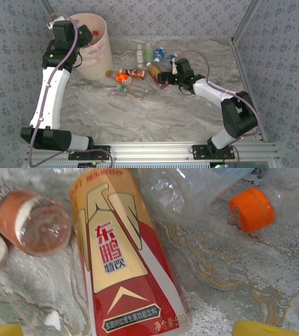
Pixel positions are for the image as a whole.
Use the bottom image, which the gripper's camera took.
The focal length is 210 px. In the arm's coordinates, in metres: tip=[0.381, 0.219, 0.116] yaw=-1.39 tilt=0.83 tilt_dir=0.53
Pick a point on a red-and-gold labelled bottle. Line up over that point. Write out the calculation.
Red-and-gold labelled bottle: at (122, 279)
Going straight down, the gripper lands at: (148, 329)
Gap right in the image ≈ -0.015 m
Gap up in the image ≈ 0.030 m
Image right, in the arm's axes = (cos(yaw), sin(yaw)) = (cos(-1.39), sin(-1.39)) = (0.180, -0.984)
Image up, in the arm's axes = (-sin(yaw), cos(yaw)) = (0.984, 0.180)
Move = gap right × image right + gap up × image up = -0.015 × (0.180, -0.984) + 0.030 × (0.984, 0.180) = (0.027, 0.020) m
New position = tip + move = (0.381, 0.219) + (0.027, 0.020) = (0.408, 0.239) m
Distance to move = √(0.027² + 0.020²) = 0.034 m
Lined up already (within 0.02 m)? 0.034 ≥ 0.02, so no
